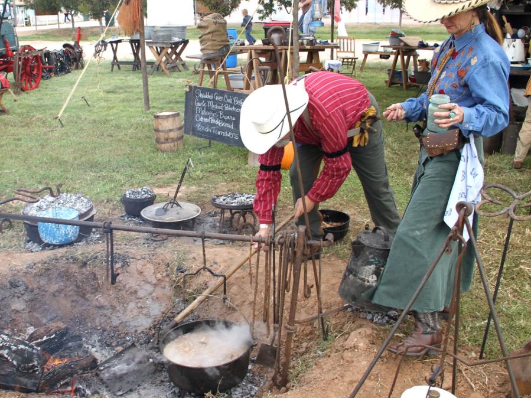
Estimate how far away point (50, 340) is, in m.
3.559
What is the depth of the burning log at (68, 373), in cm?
320.7
